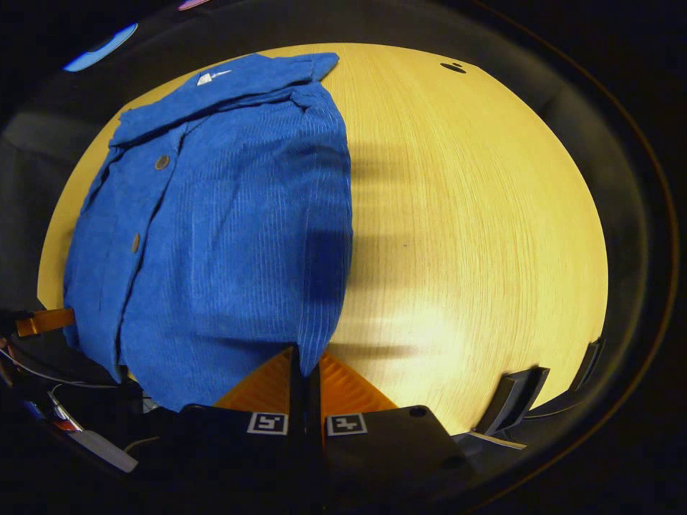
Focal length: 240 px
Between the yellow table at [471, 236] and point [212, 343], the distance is 21.8 centimetres.
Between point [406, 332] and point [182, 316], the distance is 16.9 centimetres.
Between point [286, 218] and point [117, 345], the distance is 23.8 centimetres.
